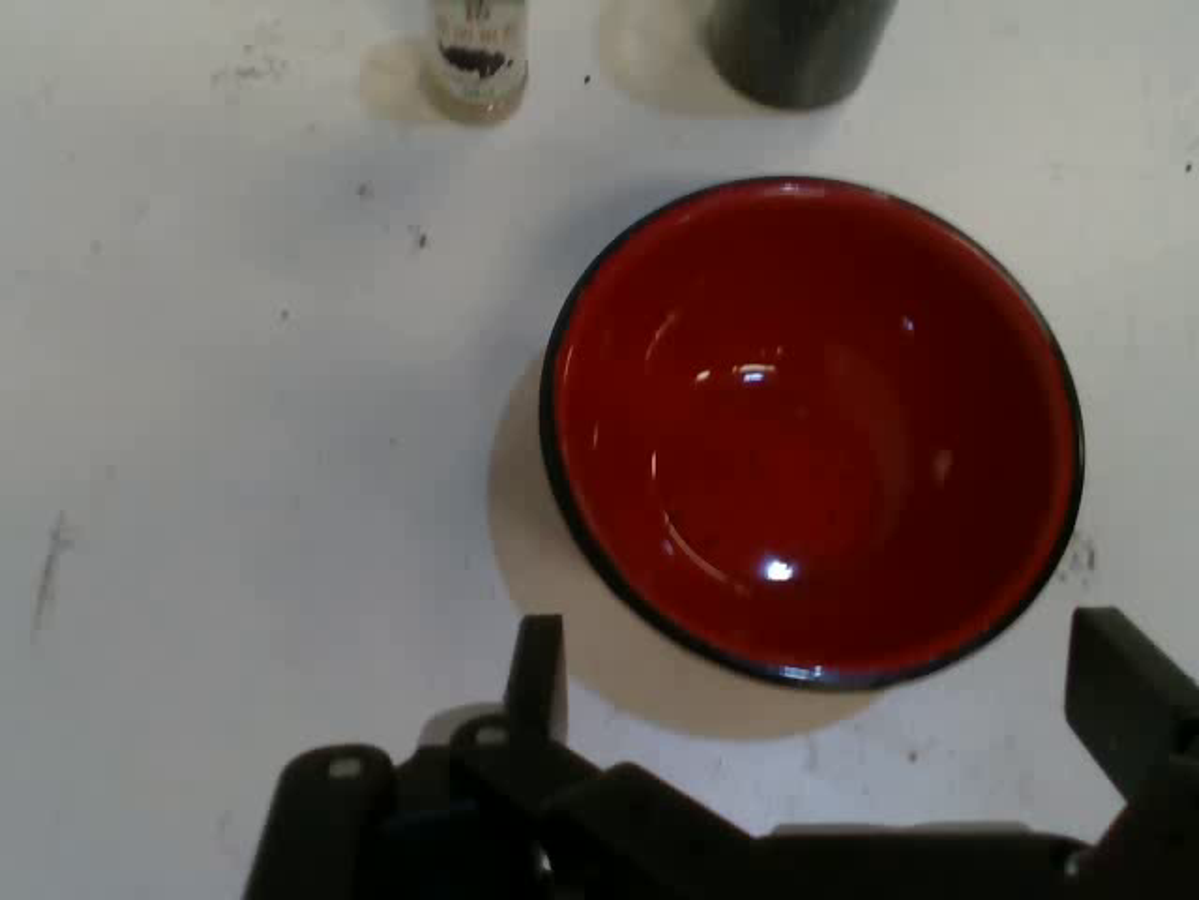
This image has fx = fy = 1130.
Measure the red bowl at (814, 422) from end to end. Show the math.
True span ≈ 15.7 cm
Endpoints: (542, 433), (1081, 433)
Apparent span = 1081 - 542 = 539 px
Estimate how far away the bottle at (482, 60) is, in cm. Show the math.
True span ≈ 3.4 cm
Endpoints: (431, 60), (527, 60)
Apparent span = 527 - 431 = 96 px
Depth = focal length * true span / apparent span = 1130 * 3.4 / 96 = 40.0 cm
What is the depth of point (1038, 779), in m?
0.350
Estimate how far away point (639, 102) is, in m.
0.433
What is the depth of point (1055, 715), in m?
0.358
